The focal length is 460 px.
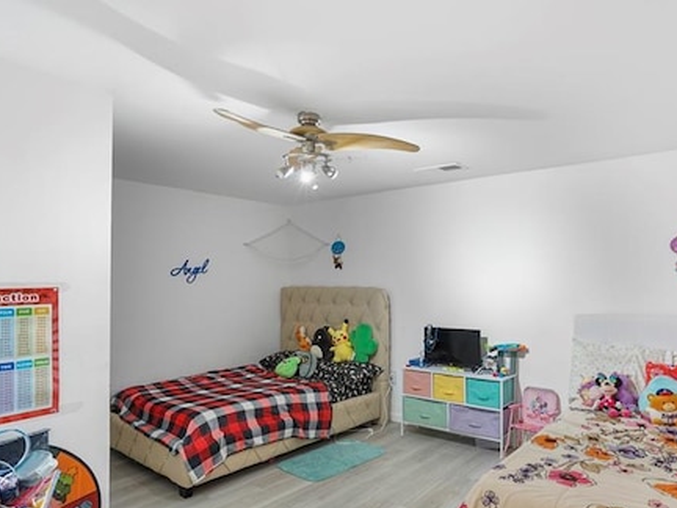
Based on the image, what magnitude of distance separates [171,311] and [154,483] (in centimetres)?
177

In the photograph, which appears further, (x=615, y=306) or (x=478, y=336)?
(x=478, y=336)

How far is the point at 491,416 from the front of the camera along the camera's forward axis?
3737 millimetres

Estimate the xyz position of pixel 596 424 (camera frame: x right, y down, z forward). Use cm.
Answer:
(165, 109, 270)

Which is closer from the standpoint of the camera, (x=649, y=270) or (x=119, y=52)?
(x=119, y=52)

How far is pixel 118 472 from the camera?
3.79 meters

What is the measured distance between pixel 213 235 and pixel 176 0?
12.4 feet

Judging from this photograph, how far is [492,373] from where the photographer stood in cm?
383

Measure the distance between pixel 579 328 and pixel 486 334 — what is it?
2.84 ft

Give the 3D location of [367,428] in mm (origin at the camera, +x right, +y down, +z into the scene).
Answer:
(312, 1794, 4598)

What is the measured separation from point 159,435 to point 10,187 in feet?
7.01

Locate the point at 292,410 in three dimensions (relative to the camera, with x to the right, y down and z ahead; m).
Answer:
(-0.38, 1.35, 3.95)

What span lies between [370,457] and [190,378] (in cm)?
200

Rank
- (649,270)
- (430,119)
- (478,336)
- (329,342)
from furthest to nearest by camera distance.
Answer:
(329,342) → (478,336) → (649,270) → (430,119)

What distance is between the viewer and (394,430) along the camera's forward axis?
4.55 metres

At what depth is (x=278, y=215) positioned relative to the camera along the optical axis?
5865 mm

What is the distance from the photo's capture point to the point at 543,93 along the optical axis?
2240 millimetres

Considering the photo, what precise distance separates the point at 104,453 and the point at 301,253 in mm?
3691

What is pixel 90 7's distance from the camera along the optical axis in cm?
171

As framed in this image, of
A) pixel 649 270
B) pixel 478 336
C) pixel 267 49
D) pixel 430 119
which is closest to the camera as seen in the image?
pixel 267 49

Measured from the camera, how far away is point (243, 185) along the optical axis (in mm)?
4755

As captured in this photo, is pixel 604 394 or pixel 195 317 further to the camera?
pixel 195 317

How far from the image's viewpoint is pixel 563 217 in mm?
3697
